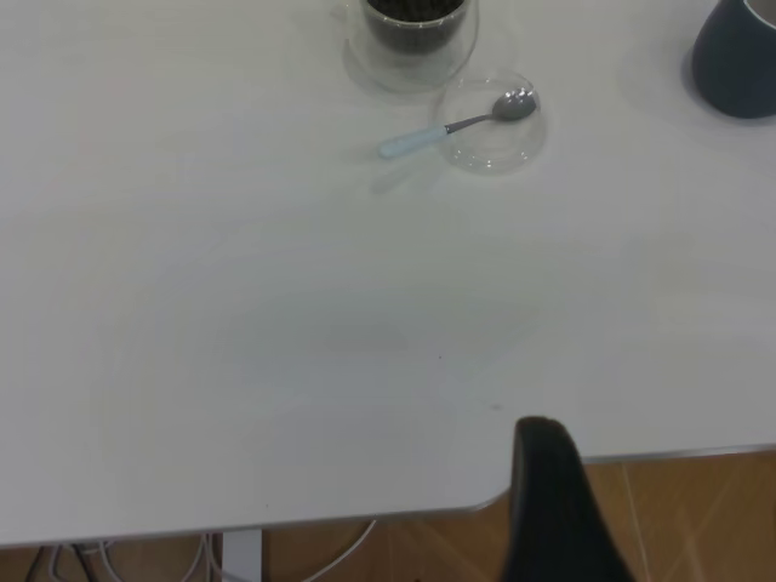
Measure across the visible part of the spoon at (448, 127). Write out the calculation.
Real span ~ 12.7 cm
Edges: (378, 151), (535, 99)
Span in the image = sqrt((535 - 378)**2 + (151 - 99)**2) = 165 px
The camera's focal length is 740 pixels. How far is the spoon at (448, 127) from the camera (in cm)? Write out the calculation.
Depth = focal length * real span / span in the image = 740 * 12.7 / 165 = 57.0 cm
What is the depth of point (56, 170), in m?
0.551
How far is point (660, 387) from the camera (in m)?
0.488
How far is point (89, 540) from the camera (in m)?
0.444
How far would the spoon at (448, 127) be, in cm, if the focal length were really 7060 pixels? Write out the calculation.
Depth = focal length * real span / span in the image = 7060 * 12.7 / 165 = 543.4 cm
